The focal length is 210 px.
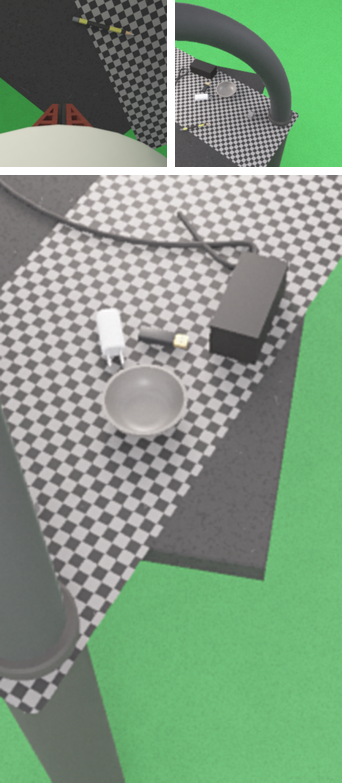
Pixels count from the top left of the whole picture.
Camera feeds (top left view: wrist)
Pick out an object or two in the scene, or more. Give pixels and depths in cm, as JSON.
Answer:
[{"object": "pencil", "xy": [100, 25], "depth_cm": 33.9}]

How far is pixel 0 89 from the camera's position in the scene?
1.01 metres

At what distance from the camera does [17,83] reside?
1.204 feet

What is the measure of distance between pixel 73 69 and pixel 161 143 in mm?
250

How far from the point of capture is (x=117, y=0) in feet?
1.10

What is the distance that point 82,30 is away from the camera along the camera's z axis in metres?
0.35

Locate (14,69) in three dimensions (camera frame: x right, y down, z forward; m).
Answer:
(-0.122, -0.026, 0.356)

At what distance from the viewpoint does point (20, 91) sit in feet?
1.22

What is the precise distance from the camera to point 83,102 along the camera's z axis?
1.299 feet

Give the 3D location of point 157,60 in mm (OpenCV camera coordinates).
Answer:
(132, -41, 381)

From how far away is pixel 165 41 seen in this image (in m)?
0.37

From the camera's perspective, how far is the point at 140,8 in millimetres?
343
